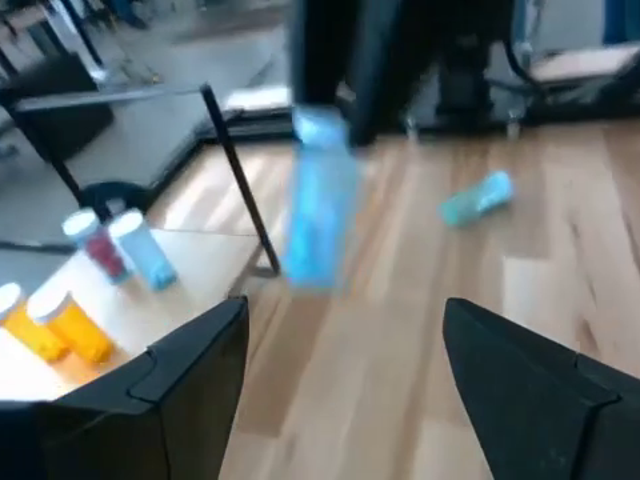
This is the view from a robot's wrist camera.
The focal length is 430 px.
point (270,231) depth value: 45 centimetres
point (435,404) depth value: 27 centimetres
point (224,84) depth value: 328 centimetres
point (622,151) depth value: 40 centimetres
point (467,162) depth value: 45 centimetres
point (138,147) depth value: 282 centimetres
